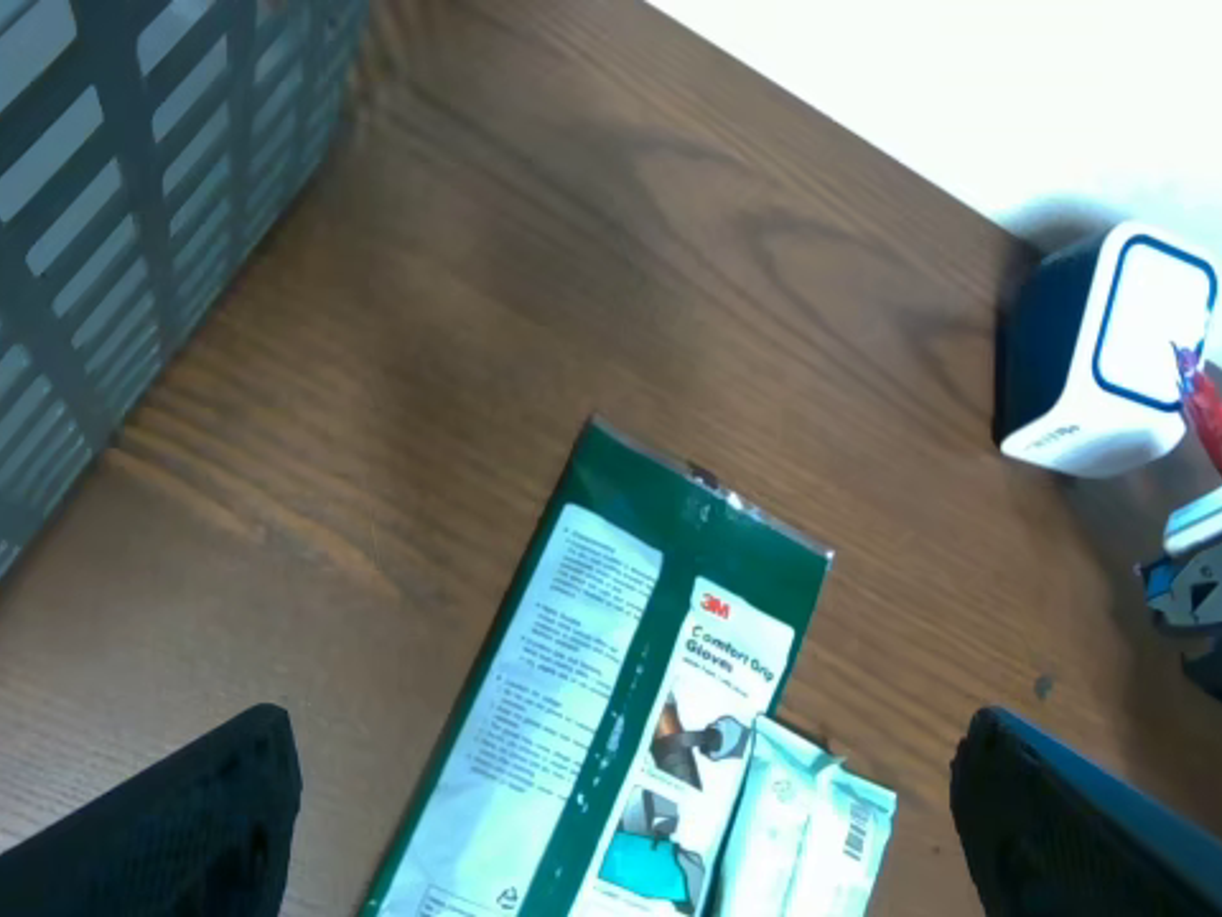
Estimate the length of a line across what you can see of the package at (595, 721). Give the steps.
Actual span ≈ 12.9 cm
Edges: (475, 666), (739, 787)
Span in pixels = √((739 - 475)² + (787 - 666)²) = 290 px
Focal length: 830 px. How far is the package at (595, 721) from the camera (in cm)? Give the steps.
Depth = focal length · actual span / span in pixels = 830 · 12.9 / 290 = 36.9 cm
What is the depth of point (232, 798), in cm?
8.2
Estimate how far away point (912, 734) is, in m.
0.417
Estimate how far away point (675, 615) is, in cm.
37.7
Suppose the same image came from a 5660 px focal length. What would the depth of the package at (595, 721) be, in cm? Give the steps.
Depth = focal length · actual span / span in pixels = 5660 · 12.9 / 290 = 251.8 cm
